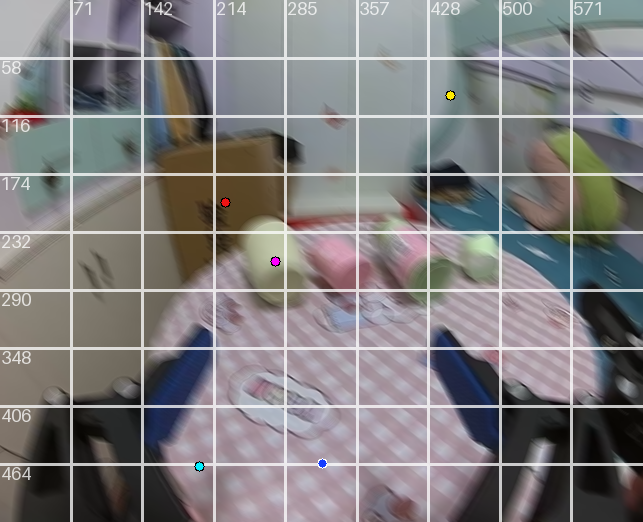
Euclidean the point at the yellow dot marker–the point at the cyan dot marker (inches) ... 76.0
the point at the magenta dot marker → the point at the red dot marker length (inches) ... 32.4
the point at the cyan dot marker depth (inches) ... 6.5
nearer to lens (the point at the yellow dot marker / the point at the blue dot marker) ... point at the blue dot marker
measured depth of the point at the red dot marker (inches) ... 41.0
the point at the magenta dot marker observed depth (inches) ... 12.5
